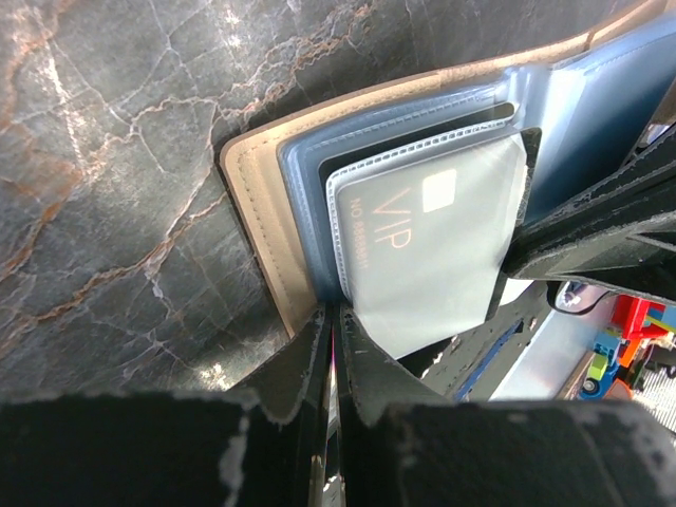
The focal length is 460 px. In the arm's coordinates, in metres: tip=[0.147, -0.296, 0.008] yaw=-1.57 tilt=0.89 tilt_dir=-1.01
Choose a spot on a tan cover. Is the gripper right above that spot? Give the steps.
Tan cover: at (249, 164)
Where the gripper would land: (321, 306)
Offset right in the picture ≈ -0.028 m
Offset up in the picture ≈ 0.055 m
Picture right, in the arm's axes = (cos(yaw), sin(yaw)) = (cos(-1.57), sin(-1.57)) = (0.001, -1.000)
Picture up, in the arm's axes = (-sin(yaw), cos(yaw)) = (1.000, 0.001)
Move = offset right × picture right + offset up × picture up = -0.028 × (0.001, -1.000) + 0.055 × (1.000, 0.001) = (0.055, 0.028) m
Goal = tip + move = (0.147, -0.296) + (0.055, 0.028) = (0.202, -0.268) m
Length of the move = √(0.055² + 0.028²) = 0.062 m
Lined up (within 0.02 m)? 0.062 ≥ 0.02, so no
